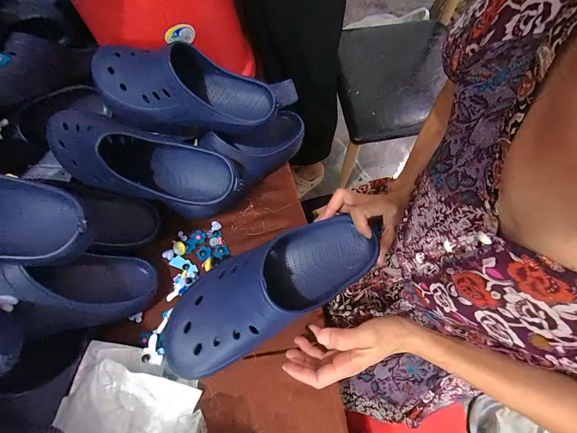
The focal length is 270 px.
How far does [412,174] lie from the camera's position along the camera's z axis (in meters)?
0.415

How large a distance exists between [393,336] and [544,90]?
0.825 ft

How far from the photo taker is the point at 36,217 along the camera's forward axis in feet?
1.021

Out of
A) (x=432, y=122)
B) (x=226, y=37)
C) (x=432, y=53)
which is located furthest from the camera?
(x=432, y=53)

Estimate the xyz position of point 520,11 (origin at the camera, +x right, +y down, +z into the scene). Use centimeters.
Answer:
(17.0, -15.0, 20.0)

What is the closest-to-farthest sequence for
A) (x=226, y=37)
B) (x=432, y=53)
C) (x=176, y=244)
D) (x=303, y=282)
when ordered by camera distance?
(x=303, y=282) → (x=176, y=244) → (x=226, y=37) → (x=432, y=53)

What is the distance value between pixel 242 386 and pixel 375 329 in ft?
0.767

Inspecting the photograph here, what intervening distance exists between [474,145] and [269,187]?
343 mm

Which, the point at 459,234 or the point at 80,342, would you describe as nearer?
the point at 459,234

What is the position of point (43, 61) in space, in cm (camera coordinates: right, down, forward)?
(-47.3, -30.0, 52.8)

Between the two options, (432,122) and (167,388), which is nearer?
(167,388)

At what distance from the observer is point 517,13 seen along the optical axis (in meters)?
0.202

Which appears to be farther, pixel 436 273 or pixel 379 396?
pixel 379 396

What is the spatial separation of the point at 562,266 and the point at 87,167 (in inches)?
21.83

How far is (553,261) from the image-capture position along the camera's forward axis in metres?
0.175

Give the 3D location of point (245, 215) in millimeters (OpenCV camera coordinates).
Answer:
(-78, -2, 498)

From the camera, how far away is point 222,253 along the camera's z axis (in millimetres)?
470

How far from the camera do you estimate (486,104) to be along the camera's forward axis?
22.3 centimetres

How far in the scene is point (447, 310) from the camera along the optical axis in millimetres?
285

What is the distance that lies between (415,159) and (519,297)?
0.270 metres

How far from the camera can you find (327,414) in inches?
15.27

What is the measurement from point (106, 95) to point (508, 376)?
2.090 ft

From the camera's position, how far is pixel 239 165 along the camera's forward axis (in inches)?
18.53
